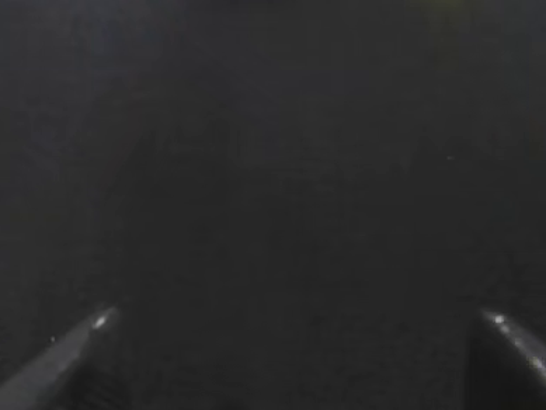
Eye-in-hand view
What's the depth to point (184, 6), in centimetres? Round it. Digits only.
47
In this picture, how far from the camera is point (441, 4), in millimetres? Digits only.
479
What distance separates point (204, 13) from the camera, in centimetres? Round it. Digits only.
46
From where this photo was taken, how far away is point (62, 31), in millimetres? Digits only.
447
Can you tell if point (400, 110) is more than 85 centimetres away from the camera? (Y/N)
N
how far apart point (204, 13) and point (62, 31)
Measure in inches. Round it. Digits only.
4
